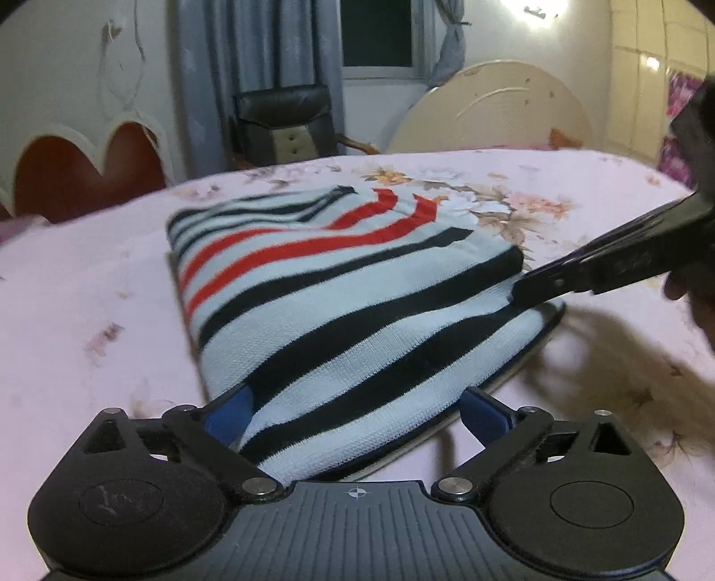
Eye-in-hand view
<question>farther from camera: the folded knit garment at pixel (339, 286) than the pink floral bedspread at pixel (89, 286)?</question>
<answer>Nope.</answer>
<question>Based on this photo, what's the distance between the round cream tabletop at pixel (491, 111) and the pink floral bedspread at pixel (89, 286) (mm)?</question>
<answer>Roughly 2285 millimeters in a straight line.</answer>
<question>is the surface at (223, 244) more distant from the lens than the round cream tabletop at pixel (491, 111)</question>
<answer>Nope.</answer>
